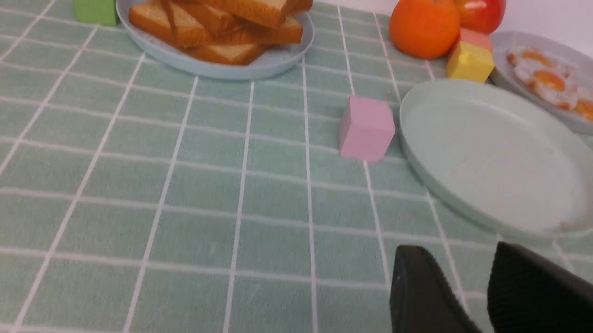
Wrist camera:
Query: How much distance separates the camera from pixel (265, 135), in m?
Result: Around 0.325 m.
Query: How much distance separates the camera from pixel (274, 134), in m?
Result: Around 0.328 m.
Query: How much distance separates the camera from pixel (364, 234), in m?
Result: Around 0.277 m.
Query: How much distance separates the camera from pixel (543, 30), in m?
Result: Around 0.564 m.
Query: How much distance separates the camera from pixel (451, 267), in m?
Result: Around 0.276 m.
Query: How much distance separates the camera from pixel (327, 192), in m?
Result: Around 0.297 m.
